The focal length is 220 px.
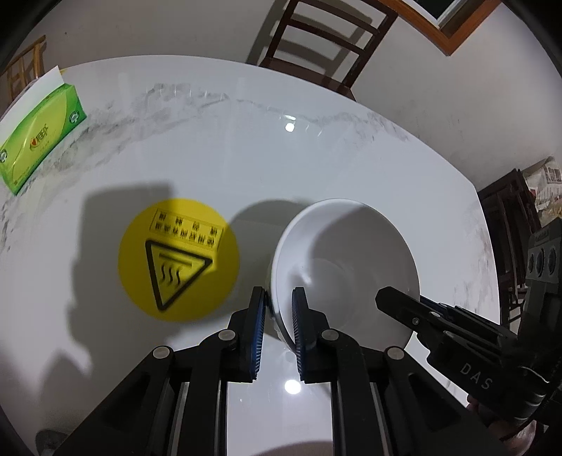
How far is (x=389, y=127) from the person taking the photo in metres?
0.33

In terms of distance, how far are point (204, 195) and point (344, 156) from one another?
177mm

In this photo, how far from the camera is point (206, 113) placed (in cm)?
20.5

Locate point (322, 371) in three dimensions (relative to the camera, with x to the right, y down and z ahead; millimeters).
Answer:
(15, 46, 64)

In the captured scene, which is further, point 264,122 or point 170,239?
point 264,122

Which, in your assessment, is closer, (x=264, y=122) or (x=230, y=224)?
(x=230, y=224)

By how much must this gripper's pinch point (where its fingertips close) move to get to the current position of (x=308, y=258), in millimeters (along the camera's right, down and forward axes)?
(22, -19, 38)

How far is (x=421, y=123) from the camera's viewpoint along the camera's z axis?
88.3 centimetres

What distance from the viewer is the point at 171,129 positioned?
0.18 m

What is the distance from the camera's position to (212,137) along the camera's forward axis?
19.6 centimetres

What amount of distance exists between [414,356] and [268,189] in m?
0.24

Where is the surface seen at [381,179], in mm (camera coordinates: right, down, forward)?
(136, -79, 259)

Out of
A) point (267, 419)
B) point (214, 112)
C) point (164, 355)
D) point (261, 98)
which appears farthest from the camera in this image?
point (261, 98)

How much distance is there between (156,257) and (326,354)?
5.33 inches

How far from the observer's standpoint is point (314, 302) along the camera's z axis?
166 millimetres

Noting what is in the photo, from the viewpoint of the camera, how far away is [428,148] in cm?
37.6

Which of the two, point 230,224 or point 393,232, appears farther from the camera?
point 230,224

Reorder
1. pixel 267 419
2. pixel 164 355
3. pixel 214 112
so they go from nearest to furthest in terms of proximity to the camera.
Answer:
pixel 164 355, pixel 267 419, pixel 214 112

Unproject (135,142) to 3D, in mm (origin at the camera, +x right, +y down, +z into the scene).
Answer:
(-146, -97, 167)

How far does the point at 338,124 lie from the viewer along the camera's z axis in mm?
272

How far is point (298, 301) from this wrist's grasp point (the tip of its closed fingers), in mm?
28

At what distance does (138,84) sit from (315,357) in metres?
0.35

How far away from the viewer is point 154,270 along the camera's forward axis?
141 millimetres

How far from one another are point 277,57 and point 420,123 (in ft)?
2.73

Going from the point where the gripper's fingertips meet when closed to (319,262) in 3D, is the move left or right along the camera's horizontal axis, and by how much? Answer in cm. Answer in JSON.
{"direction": "right", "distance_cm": 3.2}

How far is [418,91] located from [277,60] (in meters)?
0.69

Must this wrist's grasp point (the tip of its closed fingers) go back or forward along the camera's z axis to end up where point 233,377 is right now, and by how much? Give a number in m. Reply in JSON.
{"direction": "back", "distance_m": 0.064}
